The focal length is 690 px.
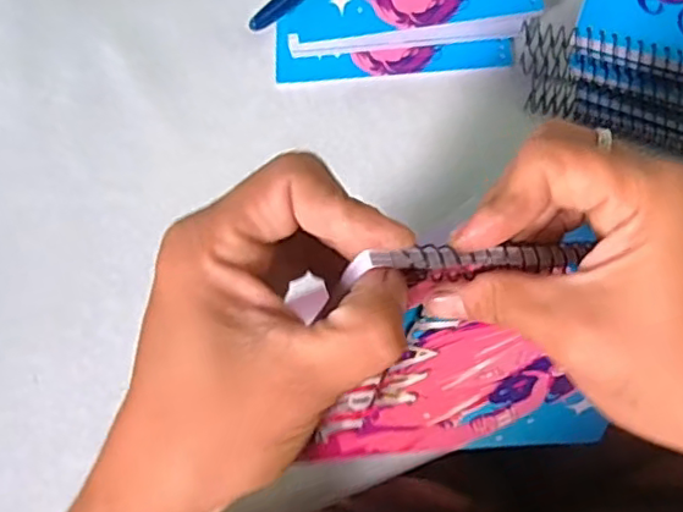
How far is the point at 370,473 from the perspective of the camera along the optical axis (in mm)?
379

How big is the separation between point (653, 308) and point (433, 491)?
1.112 ft

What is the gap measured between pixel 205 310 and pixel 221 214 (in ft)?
0.090

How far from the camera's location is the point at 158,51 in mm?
452

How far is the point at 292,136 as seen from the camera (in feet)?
1.383

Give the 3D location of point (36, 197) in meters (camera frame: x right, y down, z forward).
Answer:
(-0.179, -0.037, 0.437)

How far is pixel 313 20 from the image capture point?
40.8 cm

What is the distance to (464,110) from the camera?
406mm

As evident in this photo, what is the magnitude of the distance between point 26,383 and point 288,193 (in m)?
0.283

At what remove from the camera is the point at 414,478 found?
50.3cm

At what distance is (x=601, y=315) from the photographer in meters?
0.194

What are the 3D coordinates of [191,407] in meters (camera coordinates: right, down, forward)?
(-0.040, 0.041, 0.203)

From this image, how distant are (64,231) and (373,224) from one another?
0.286 m

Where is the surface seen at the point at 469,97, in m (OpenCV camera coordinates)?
(0.079, -0.097, 0.407)

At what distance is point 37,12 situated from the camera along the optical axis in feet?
1.550

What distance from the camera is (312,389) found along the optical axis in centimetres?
19.8
